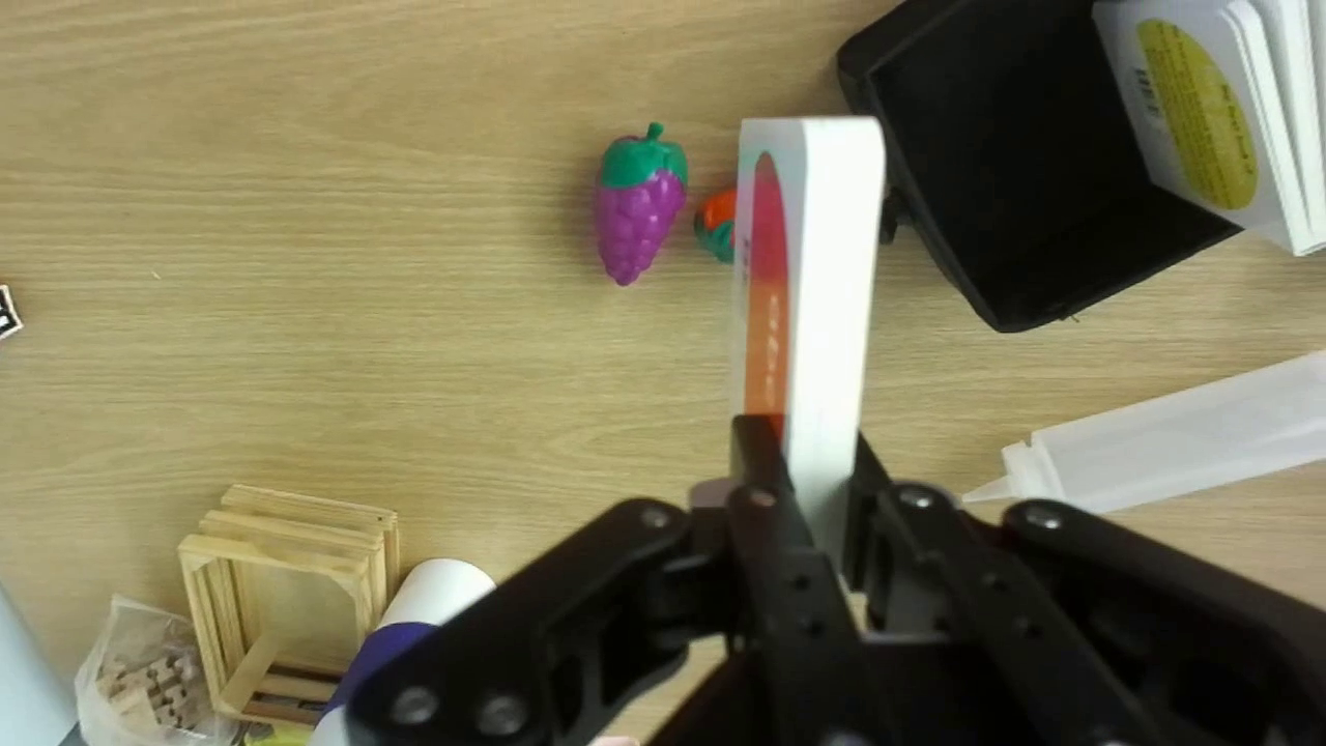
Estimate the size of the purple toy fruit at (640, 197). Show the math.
Actual size ≈ 6.8 cm
Endpoints: (637, 276), (643, 138)
Size in the image = √((643 − 637)² + (276 − 138)²) = 138 px
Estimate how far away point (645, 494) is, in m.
0.484
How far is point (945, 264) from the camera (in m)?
0.330
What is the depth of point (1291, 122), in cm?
24.6
